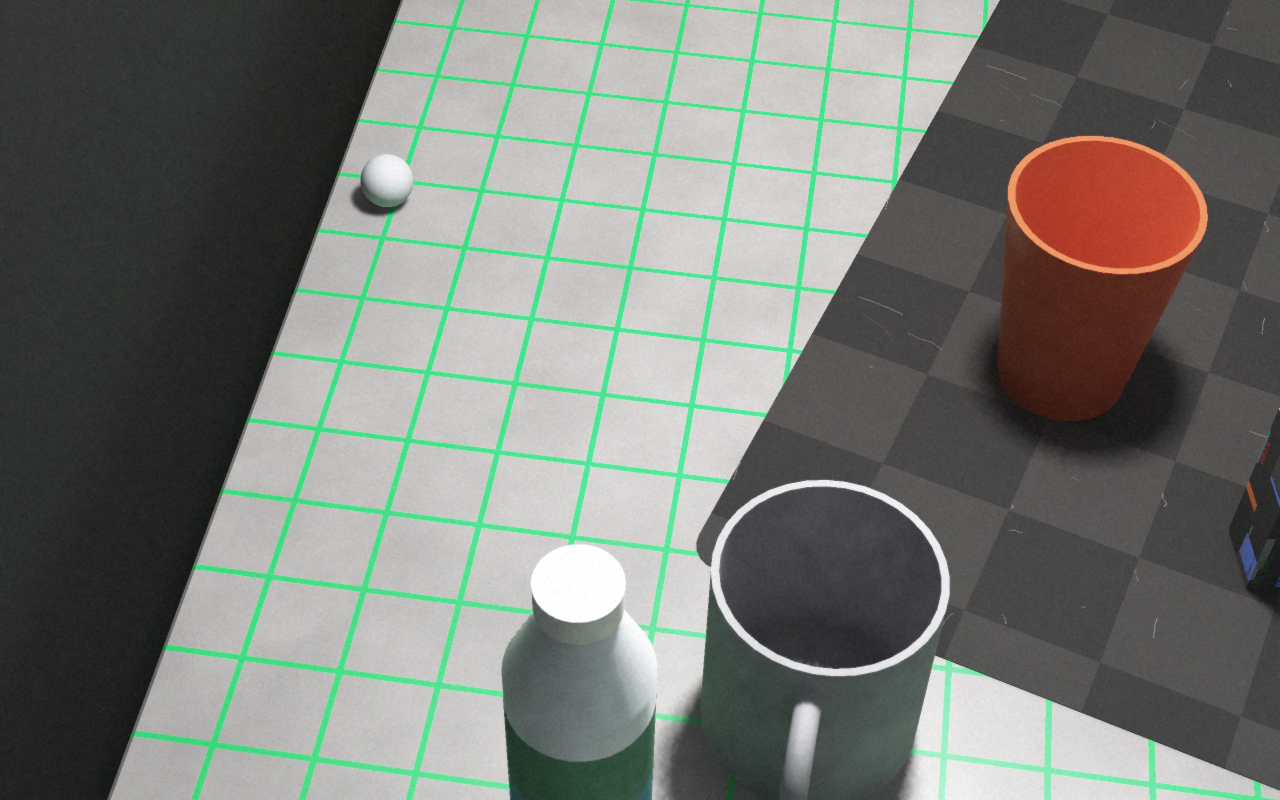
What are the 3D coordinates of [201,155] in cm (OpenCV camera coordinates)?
(-21.2, -11.8, 93.9)

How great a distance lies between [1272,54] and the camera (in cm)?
105.3

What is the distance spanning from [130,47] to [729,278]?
0.297 metres

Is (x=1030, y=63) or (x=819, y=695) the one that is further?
(x=1030, y=63)

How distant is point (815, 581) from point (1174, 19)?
1.515ft

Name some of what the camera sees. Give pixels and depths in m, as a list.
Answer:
- cup (1077,306): 0.814 m

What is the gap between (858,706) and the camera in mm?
698

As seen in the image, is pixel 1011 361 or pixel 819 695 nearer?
pixel 819 695

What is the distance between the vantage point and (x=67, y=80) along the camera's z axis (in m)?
0.766

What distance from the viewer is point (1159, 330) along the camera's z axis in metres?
0.920

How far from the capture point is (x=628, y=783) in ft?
2.223

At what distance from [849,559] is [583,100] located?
0.354m

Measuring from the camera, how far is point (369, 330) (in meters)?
0.912

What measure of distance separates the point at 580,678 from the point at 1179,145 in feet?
1.730

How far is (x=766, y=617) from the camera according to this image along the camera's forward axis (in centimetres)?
79.6

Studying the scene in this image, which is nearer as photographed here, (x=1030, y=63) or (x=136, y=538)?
(x=136, y=538)

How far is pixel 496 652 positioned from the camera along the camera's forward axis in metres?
0.798

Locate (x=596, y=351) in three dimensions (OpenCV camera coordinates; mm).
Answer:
(-20, -23, 906)
